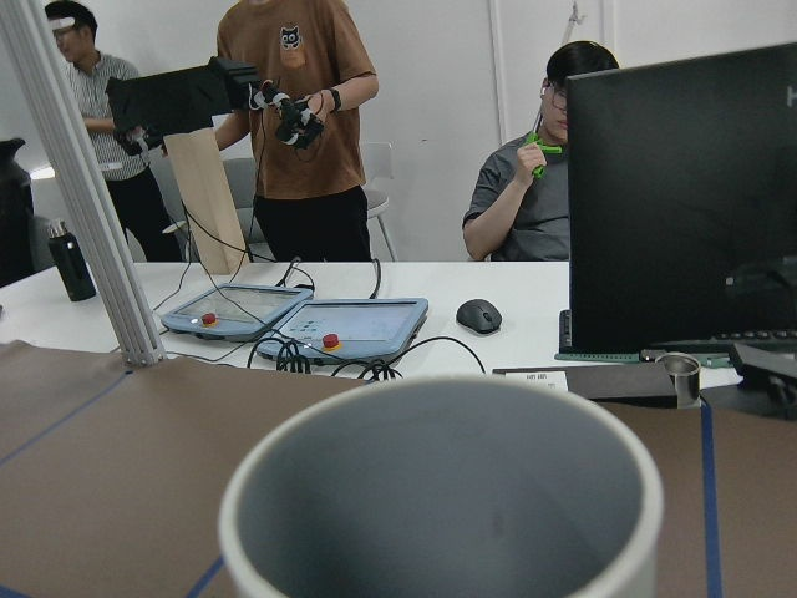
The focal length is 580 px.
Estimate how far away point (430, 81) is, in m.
2.474
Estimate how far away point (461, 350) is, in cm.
102.0
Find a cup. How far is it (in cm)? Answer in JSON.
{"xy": [493, 486], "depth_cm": 15.4}
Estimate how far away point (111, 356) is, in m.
0.972
